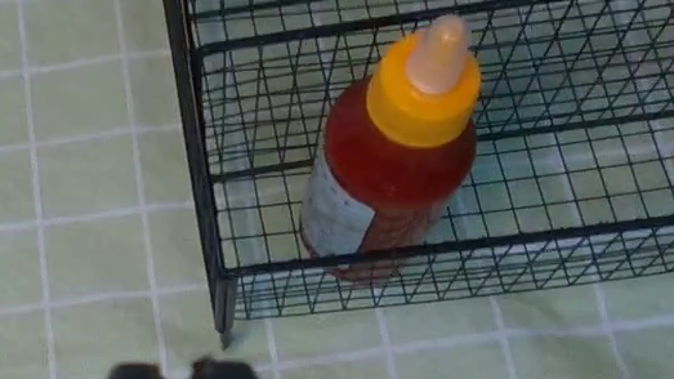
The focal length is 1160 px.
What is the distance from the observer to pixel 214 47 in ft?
1.677

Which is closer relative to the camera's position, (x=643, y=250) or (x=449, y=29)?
(x=449, y=29)

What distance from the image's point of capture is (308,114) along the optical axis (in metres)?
0.541

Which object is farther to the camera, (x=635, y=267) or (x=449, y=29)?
(x=635, y=267)

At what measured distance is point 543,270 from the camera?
52.1cm

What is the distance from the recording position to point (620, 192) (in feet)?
1.780

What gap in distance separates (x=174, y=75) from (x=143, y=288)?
104 millimetres

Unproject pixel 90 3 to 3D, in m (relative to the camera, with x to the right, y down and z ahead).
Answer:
(-0.118, -0.090, 0.550)

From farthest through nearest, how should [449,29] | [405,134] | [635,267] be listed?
[635,267], [405,134], [449,29]

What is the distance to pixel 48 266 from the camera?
0.504 meters

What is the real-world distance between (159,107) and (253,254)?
0.083m

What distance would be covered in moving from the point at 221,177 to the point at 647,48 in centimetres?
20.9

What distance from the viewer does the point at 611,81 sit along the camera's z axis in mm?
562

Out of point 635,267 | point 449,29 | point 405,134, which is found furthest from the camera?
point 635,267

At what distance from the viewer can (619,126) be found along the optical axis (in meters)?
0.555

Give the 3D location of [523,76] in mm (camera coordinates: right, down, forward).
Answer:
(85, -53, 558)

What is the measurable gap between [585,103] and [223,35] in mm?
169

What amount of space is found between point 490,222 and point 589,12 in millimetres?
120

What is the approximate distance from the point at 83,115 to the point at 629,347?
258mm

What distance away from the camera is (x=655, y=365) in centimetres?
51.5

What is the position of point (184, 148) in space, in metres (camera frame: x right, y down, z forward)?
(-0.069, -0.019, 0.528)

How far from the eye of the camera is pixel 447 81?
1.134 ft
